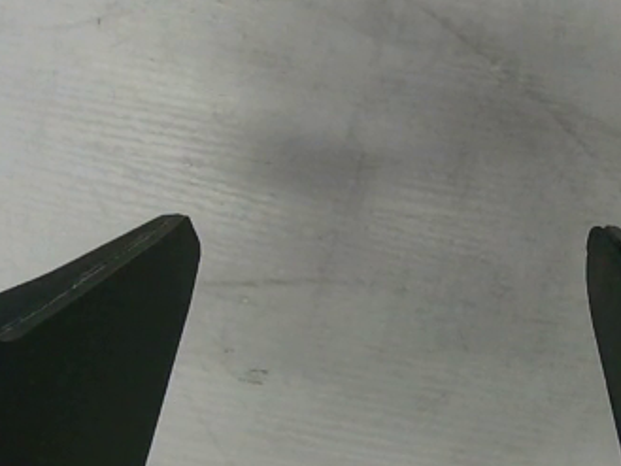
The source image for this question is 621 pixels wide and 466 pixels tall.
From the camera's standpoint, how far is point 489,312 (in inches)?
9.48

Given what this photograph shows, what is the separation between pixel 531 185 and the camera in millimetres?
224

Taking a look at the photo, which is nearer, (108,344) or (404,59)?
(108,344)

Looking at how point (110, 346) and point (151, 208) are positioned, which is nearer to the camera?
point (110, 346)

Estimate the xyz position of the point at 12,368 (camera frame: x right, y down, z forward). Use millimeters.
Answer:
(-34, 15, 92)

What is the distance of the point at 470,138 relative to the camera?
22.1 centimetres

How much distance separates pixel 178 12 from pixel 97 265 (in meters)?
0.11

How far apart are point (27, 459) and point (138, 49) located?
14.6 centimetres

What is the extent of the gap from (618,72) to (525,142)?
0.114ft

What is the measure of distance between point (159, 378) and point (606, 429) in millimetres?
178

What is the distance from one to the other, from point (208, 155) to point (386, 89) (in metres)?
0.06

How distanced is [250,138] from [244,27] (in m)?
0.03

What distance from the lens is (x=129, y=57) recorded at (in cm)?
21.9

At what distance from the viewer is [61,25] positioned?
0.22 meters

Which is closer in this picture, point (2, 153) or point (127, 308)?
point (127, 308)

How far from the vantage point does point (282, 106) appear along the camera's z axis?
221 mm

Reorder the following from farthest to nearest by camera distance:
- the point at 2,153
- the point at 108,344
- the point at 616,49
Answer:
the point at 2,153
the point at 616,49
the point at 108,344

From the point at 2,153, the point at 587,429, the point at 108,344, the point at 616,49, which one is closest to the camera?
the point at 108,344

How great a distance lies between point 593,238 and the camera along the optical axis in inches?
5.57

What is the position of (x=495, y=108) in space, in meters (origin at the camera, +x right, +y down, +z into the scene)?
(0.056, -0.037, 0.217)

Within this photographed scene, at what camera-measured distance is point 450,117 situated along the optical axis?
219 millimetres

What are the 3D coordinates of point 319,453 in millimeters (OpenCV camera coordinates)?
(4, 74, 263)

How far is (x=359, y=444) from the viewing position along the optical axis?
0.26m
